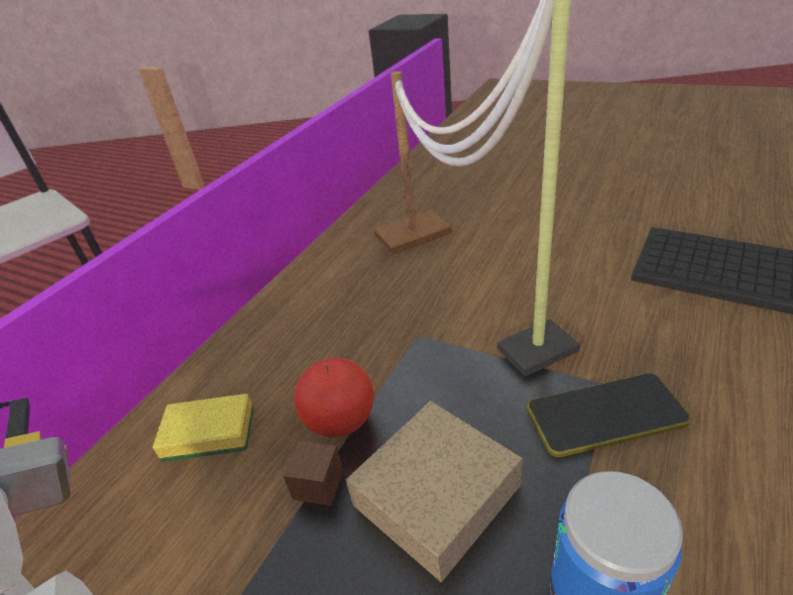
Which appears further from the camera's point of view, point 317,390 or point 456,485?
point 317,390

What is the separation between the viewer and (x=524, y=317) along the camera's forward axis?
0.697 metres

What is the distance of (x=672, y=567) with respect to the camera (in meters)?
0.333

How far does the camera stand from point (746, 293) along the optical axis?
66.7 centimetres

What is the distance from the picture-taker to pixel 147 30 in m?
3.435

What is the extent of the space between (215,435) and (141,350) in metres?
0.327

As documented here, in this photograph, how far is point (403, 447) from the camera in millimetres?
503

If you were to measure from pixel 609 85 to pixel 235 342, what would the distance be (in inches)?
45.39

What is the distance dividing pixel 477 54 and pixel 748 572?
3609 mm

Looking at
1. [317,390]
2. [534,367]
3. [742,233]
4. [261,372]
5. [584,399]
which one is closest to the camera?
[317,390]

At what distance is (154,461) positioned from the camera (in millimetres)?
579

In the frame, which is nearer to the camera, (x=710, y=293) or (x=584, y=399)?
(x=584, y=399)

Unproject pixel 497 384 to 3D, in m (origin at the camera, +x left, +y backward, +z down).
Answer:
(-0.115, -0.611, 0.099)

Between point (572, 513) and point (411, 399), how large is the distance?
27.6 centimetres

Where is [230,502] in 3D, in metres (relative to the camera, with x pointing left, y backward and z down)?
(0.164, -0.529, 0.202)

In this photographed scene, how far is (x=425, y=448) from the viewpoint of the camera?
50.0 cm

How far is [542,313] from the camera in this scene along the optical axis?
601 millimetres
